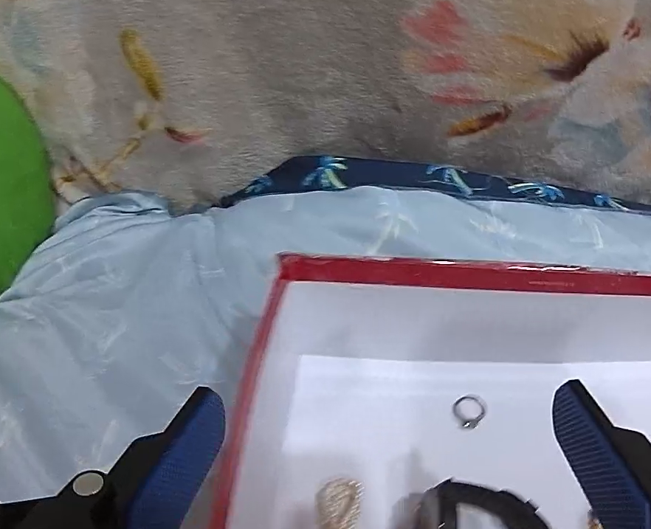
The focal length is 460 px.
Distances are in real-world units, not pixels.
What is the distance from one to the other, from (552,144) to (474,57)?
119mm

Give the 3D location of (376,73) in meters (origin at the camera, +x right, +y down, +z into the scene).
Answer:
(0.037, -0.150, 0.332)

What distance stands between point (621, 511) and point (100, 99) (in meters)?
0.454

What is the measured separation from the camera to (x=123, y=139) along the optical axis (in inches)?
15.89

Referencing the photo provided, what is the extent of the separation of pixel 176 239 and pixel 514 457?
0.317 metres

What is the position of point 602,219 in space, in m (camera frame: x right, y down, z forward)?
(0.243, -0.040, 0.346)

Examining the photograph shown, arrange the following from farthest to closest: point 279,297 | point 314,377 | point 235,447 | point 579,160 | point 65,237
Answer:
1. point 65,237
2. point 579,160
3. point 314,377
4. point 279,297
5. point 235,447

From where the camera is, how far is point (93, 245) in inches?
15.73

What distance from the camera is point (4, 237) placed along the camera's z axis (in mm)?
384

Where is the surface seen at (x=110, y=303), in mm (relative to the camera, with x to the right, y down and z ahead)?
(-178, 32, 344)

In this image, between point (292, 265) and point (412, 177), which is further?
point (412, 177)

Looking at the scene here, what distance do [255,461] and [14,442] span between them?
203 millimetres

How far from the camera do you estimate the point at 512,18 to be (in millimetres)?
274

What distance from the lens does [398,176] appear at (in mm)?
375

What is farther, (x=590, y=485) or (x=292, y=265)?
(x=292, y=265)

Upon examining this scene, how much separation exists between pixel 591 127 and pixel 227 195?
34.8 centimetres

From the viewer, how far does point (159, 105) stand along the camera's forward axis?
371 millimetres

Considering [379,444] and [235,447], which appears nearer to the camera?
[235,447]

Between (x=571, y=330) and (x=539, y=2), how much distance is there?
235 mm

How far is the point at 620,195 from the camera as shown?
382 mm

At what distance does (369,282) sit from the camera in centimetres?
26.6

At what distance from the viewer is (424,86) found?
1.100 feet

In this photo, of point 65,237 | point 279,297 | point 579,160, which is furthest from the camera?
point 65,237
